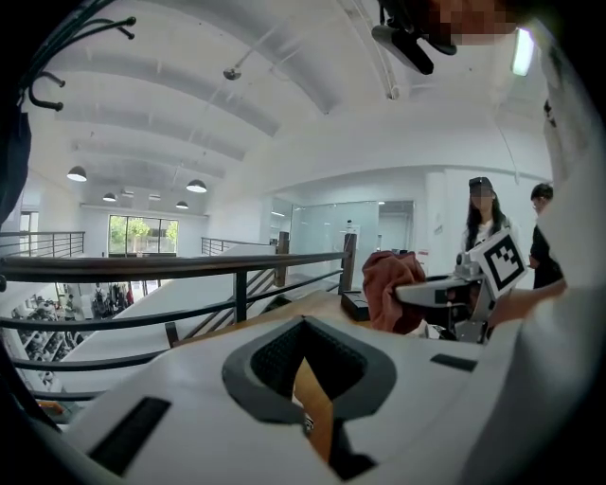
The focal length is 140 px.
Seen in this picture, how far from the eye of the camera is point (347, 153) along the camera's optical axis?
1.984 m

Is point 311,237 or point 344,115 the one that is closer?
point 344,115

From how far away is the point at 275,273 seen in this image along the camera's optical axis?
2.956 m

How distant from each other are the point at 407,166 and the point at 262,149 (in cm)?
344.6

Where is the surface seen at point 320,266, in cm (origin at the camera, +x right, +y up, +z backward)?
(53.9, -63.0, -409.7)

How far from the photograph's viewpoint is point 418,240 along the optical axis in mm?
2723

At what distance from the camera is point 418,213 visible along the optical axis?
9.198ft

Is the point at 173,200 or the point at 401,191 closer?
the point at 401,191

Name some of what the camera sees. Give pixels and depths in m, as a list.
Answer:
- railing [190, 266]: 0.470 m

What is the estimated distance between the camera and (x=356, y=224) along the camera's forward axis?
3770 millimetres

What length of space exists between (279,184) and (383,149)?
6.758 ft

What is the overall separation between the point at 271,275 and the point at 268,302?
0.555 meters

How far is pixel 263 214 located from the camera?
372.1cm

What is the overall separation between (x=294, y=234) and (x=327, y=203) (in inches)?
60.80

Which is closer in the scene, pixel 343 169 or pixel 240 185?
pixel 343 169

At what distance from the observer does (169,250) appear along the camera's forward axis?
435.9 centimetres

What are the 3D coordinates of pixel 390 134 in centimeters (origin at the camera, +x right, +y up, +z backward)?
(128.4, 161.2, -156.3)

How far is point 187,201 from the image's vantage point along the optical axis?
182.58 inches
